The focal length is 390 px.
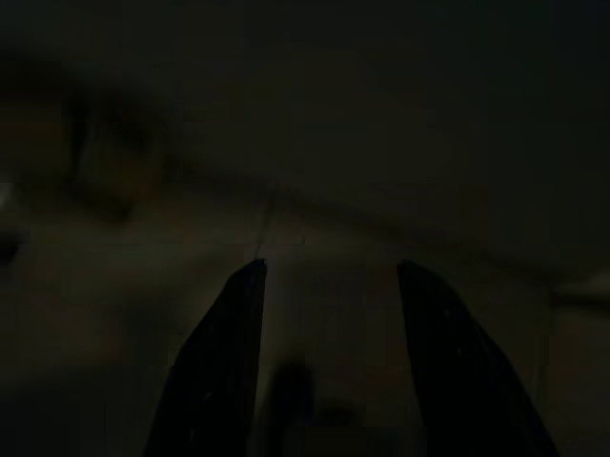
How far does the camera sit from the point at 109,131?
1.616 feet

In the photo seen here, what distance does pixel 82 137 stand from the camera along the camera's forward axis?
50.8cm

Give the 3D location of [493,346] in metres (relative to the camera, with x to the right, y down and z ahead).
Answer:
(0.036, 0.023, 0.075)

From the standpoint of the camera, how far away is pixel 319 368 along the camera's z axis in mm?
640

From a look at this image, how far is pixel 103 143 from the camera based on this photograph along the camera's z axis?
1.619 ft

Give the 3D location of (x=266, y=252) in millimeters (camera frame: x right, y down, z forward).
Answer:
(-73, 44, 685)

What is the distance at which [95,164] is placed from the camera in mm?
503

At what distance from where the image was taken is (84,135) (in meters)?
0.506

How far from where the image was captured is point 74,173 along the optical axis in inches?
20.64

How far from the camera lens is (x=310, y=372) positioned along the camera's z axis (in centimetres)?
63.7

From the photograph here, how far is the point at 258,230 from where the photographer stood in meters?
0.694

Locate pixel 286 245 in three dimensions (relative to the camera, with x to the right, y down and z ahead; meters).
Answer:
(-0.039, 0.031, 0.693)
